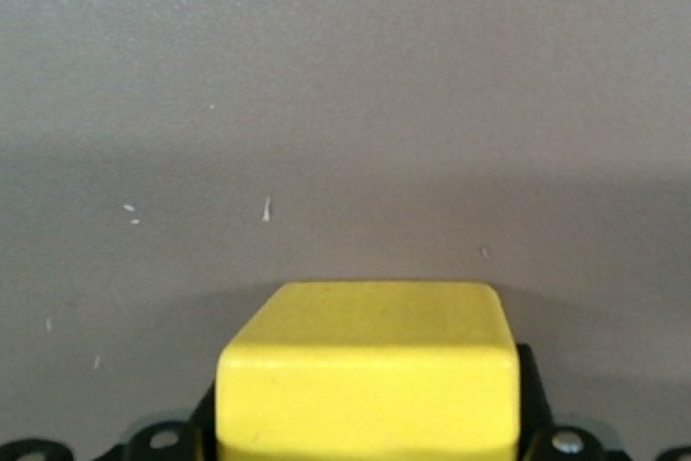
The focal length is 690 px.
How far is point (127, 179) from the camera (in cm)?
16.1
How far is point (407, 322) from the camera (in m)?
0.13
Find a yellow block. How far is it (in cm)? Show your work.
Position in the image: (368, 393)
Opposite edges: (216, 418), (518, 418)
Apparent size = 518 - 216 = 302 px
True size ≈ 4.9 cm
Distance from the camera = focal length · true size / apparent size = 690 · 4.9 / 302 = 11.2 cm
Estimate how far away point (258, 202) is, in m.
0.16
